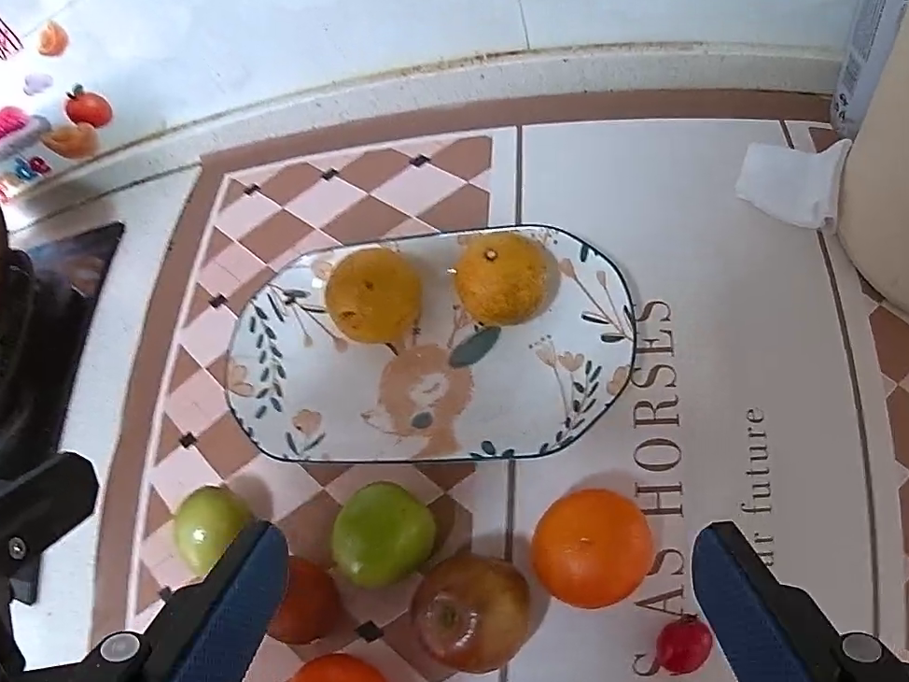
- Please compare the plate located at 457,391 and the orange located at 593,539 and say which is nearer to the camera.
- The orange.
- How wide does the orange located at 593,539 measure, in centimetres?
- 6 centimetres.
- How distant is the orange located at 593,539 from the plate located at 457,391, in centimetres?
- 13 centimetres.
- From where this photo was taken, how far away is the white tissue located at 795,185, in centimetres?
- 37 centimetres.
